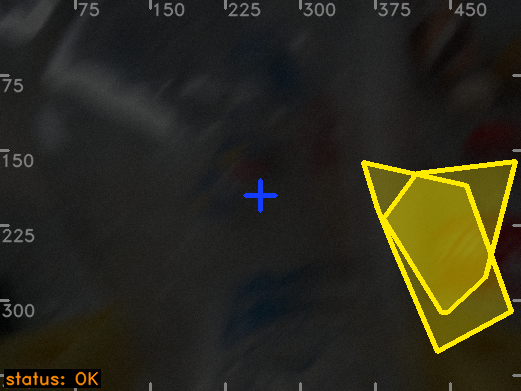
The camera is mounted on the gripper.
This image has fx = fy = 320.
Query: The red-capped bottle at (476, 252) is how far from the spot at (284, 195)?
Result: 111 mm.
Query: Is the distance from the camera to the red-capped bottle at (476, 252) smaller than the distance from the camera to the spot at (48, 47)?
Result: Yes.
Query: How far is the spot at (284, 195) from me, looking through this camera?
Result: 185 mm.
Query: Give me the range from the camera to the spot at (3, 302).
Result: 392 mm.
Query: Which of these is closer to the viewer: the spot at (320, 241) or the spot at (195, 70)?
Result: The spot at (320, 241).
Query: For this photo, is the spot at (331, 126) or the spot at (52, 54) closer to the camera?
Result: The spot at (331, 126).
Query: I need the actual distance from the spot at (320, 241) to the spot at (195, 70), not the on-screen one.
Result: 134 mm.
